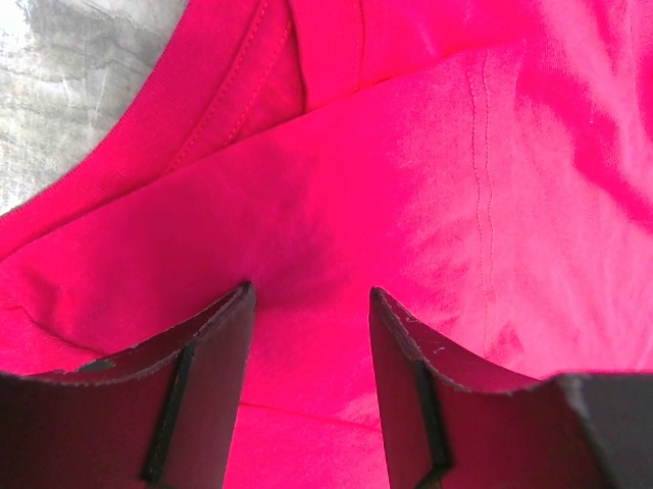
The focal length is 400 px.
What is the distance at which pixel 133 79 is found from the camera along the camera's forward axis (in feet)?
0.351

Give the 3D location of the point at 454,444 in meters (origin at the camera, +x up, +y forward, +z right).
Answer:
(-0.028, 0.057, 0.019)

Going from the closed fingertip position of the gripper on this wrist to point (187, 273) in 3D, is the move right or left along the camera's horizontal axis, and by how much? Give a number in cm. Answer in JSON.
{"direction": "left", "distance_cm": 4.1}

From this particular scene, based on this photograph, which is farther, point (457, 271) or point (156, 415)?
point (457, 271)

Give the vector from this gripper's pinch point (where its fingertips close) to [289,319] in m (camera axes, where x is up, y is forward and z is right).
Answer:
(-0.011, 0.010, -0.008)

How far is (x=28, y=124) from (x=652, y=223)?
0.336 m

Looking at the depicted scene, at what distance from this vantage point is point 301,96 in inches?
5.02

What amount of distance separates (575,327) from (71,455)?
1.012 ft

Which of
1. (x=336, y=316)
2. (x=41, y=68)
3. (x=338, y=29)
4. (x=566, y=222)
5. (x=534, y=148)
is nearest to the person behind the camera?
(x=41, y=68)

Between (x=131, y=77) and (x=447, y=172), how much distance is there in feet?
0.389

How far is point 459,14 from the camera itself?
13.8 cm

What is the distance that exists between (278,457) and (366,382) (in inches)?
2.23

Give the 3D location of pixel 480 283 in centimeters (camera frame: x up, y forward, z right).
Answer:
(-1.9, 20.3, 7.9)

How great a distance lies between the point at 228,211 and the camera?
0.131 meters

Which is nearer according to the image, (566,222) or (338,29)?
(338,29)

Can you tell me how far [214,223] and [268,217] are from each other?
1.8 cm

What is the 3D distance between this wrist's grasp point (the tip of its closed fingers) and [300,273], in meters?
0.008

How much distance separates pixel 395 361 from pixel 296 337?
0.075 m

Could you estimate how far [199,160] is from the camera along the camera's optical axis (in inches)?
4.79

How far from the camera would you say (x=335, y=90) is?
0.425ft

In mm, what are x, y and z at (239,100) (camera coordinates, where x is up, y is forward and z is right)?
(44, 119, -26)

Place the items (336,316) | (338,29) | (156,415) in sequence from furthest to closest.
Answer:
(336,316), (338,29), (156,415)

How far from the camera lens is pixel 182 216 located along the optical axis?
12.6 cm

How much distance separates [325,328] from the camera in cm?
16.6

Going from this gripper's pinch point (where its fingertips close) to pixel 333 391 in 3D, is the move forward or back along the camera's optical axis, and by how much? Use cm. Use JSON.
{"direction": "forward", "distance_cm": 3.3}

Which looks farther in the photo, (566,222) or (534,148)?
(566,222)

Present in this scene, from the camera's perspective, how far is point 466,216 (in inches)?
7.07
